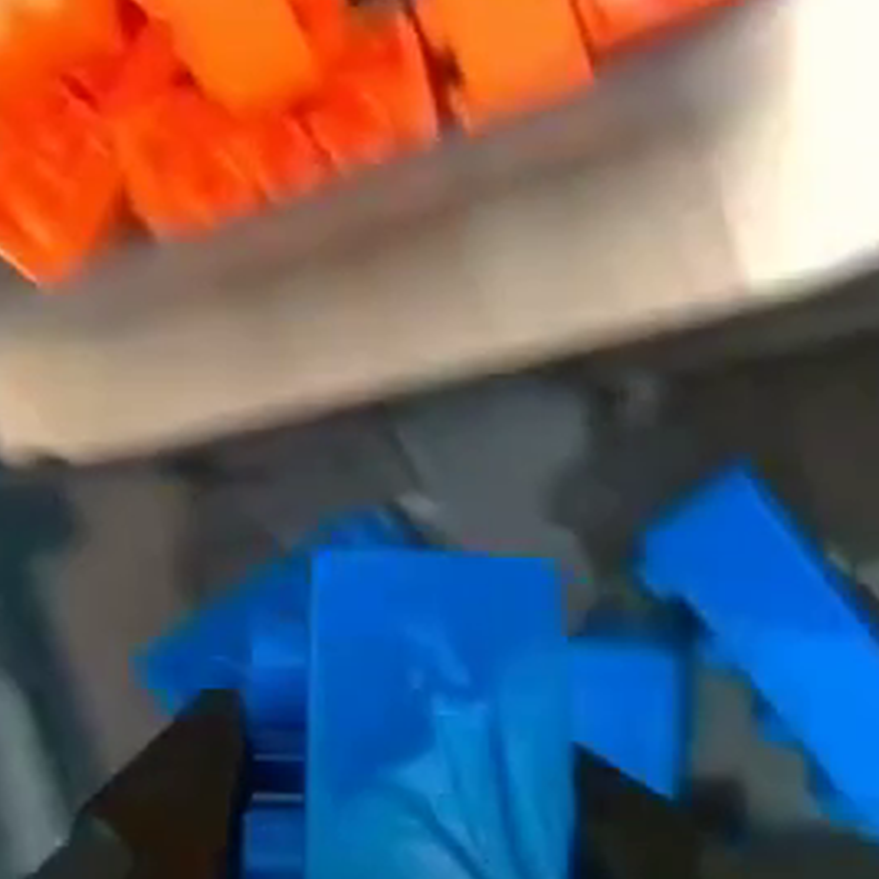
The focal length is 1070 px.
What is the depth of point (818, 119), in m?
0.191
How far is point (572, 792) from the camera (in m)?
0.078
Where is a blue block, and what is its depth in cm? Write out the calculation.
Position in the image: (733, 562)
Endpoints: (768, 704), (866, 622)
Apparent span = sqrt((866 - 768)^2 + (704 - 622)^2) = 128 px
Actual span ≈ 2.1 cm
Depth = focal length * actual span / apparent span = 1070 * 2.1 / 128 = 17.6 cm
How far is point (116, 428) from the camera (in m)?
0.270
